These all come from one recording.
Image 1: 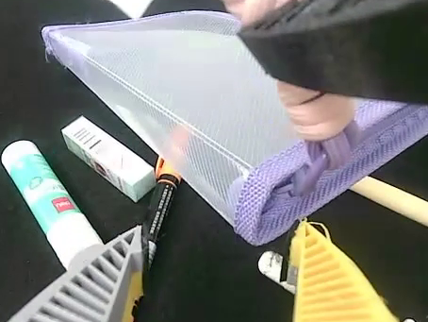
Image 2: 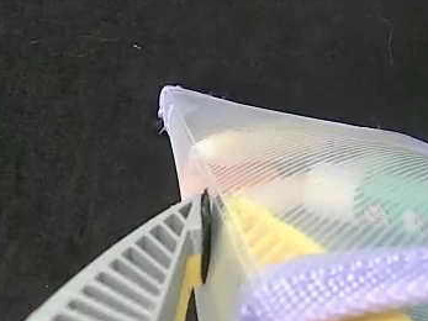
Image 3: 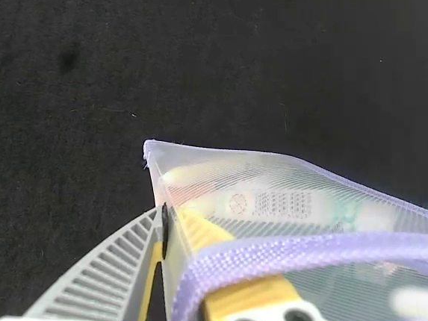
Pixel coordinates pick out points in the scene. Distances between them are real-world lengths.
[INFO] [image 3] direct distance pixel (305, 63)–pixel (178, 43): 11.4 centimeters
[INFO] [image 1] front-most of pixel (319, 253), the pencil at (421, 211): pixel (319, 253)
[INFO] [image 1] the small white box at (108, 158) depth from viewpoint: 22.4 centimeters
